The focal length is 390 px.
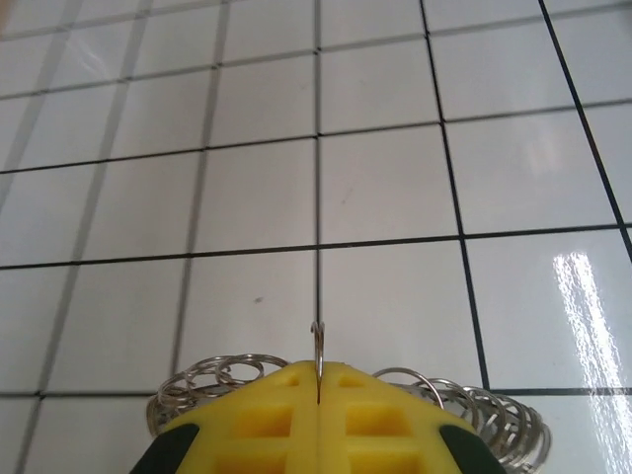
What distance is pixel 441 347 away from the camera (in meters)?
0.241

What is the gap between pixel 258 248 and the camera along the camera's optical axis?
29.2 centimetres

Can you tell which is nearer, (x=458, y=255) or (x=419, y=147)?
(x=458, y=255)

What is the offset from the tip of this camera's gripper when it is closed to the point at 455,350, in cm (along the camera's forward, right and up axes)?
(14.5, 8.6, -3.4)

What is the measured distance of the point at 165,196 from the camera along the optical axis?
1.073 ft

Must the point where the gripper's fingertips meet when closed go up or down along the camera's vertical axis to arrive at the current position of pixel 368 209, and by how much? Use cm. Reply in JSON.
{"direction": "up", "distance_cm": 5.6}

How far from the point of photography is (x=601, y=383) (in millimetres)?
219

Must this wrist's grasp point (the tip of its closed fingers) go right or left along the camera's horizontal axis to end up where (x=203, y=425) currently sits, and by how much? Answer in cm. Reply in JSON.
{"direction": "left", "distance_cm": 2.0}

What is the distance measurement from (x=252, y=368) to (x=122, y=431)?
0.094 meters

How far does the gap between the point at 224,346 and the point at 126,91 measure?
0.284m

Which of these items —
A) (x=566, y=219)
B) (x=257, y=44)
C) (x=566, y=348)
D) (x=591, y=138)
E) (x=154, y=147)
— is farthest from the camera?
(x=257, y=44)

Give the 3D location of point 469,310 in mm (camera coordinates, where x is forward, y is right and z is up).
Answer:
(247, 99, -45)

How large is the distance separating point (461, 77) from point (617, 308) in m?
0.207

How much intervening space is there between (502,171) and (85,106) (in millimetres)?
394

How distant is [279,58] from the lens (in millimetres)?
370

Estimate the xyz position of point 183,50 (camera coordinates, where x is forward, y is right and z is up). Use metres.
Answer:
(0.400, -0.135, 0.194)

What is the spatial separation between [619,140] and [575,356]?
16.1 cm

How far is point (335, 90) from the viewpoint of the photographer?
34.2 centimetres

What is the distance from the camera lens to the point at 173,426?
0.064m

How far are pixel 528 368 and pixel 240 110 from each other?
299 mm

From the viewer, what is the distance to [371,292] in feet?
0.863

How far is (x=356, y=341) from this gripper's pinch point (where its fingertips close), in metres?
0.163

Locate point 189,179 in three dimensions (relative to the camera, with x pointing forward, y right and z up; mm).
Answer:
(330, -106, 51)

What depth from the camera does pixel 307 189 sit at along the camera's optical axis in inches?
12.02

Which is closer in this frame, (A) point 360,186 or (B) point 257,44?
(A) point 360,186

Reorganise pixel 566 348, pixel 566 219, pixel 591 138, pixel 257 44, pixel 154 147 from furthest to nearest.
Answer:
1. pixel 257 44
2. pixel 154 147
3. pixel 591 138
4. pixel 566 219
5. pixel 566 348

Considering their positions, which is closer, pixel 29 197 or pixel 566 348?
pixel 566 348
